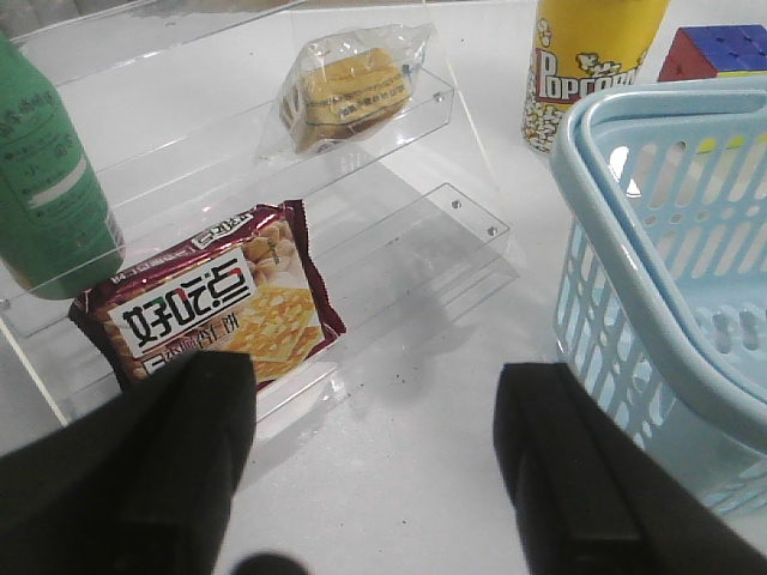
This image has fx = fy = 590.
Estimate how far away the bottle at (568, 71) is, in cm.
52.3
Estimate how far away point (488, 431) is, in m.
0.41
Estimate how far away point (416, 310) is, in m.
0.48
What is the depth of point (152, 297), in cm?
32.8
